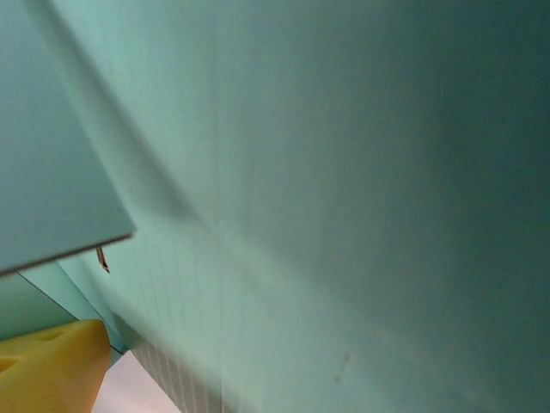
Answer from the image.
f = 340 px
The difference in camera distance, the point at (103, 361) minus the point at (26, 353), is 21 mm.
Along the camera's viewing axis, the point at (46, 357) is 69 mm out.
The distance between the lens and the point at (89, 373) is 84 mm.
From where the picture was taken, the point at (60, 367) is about 73 mm away.
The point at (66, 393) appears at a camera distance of 75 mm.
